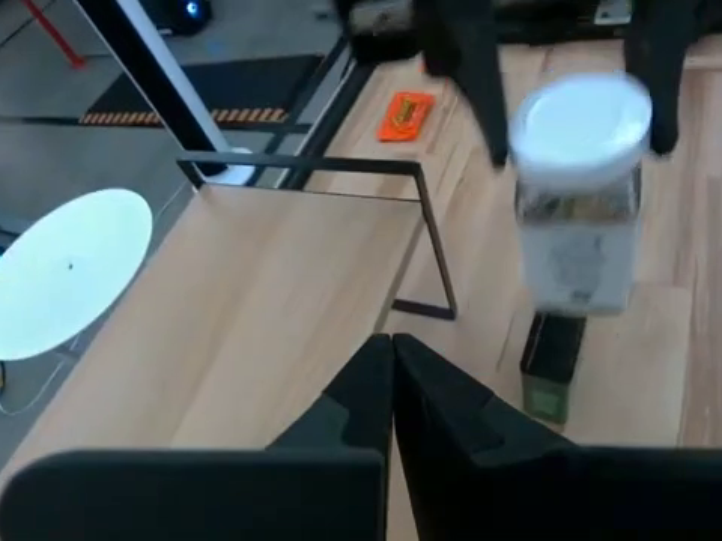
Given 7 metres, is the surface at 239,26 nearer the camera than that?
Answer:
yes
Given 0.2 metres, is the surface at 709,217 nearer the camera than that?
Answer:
no
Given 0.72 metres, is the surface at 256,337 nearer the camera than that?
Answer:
yes
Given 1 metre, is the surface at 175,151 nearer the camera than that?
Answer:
no
